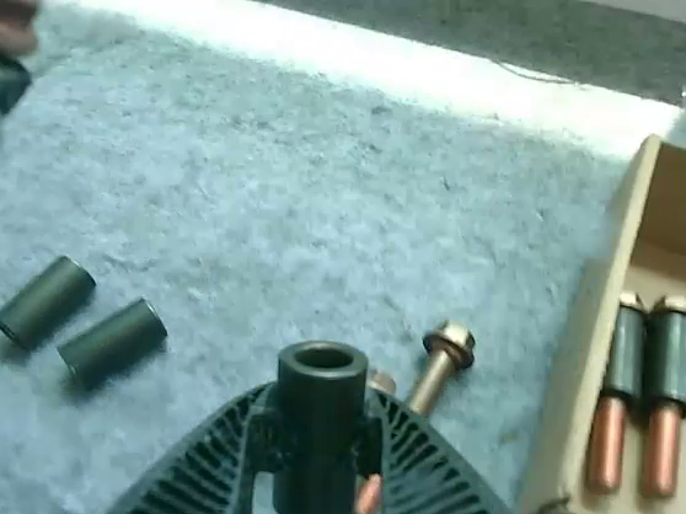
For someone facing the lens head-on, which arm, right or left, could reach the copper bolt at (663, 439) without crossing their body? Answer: left
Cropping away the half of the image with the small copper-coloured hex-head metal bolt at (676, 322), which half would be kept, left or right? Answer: left
